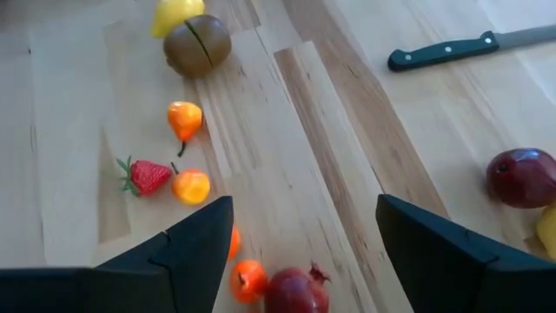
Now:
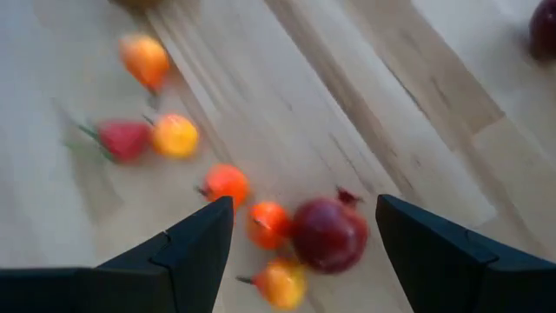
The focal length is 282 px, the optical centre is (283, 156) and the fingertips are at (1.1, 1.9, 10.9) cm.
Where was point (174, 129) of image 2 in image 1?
[191, 178]
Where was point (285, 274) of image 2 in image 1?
out of view
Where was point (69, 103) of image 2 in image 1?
[114, 140]
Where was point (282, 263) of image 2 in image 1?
out of view
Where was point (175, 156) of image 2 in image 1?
[186, 202]
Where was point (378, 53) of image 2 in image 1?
[369, 161]
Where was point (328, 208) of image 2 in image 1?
[300, 280]
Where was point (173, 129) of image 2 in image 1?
[191, 178]
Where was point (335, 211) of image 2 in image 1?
[305, 284]
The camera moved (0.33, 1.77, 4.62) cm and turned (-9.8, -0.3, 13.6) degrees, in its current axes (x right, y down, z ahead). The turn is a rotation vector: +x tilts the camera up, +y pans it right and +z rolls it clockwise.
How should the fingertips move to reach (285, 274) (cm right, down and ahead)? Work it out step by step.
In image 1: out of view, so can't triangulate
Depth by eye ≈ 17.5 cm
Right of the camera = (x - centre x) * depth / focal length = (285 - 283) * 17.5 / 282 = 0.1 cm
Down from the camera = (y - centre y) * depth / focal length = (274 - 156) * 17.5 / 282 = 7.3 cm
Offset = (right, down, depth) - fingertips = (0.1, 7.3, 17.5) - (1.1, 1.9, 10.9) = (-1.0, 5.4, 6.6) cm
Would closing now pinch that exact spot? no
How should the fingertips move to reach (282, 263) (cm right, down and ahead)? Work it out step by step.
In image 1: out of view, so can't triangulate
Depth by eye ≈ 18.0 cm
Right of the camera = (x - centre x) * depth / focal length = (282 - 283) * 18.0 / 282 = -0.1 cm
Down from the camera = (y - centre y) * depth / focal length = (263 - 156) * 18.0 / 282 = 6.8 cm
Offset = (right, down, depth) - fingertips = (-0.1, 6.8, 18.0) - (1.1, 1.9, 10.9) = (-1.2, 4.9, 7.1) cm
Would closing now pinch that exact spot? no
